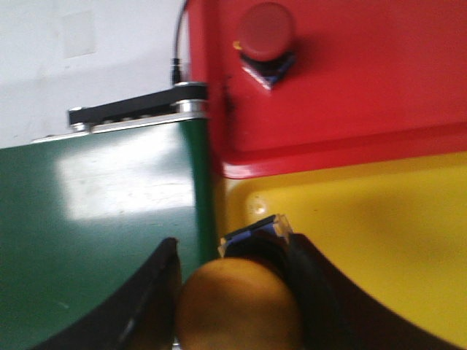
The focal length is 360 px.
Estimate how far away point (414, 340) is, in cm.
6.1
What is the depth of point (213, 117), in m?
0.283
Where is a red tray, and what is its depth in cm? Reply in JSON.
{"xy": [373, 90], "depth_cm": 29.5}
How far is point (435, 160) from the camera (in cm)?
28.4
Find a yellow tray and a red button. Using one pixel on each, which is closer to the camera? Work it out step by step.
Yellow tray: at (388, 220), depth ≈ 29.0 cm
Red button: at (266, 25), depth ≈ 23.7 cm
Depths: 23.7 < 29.0
Closer to the camera: red button
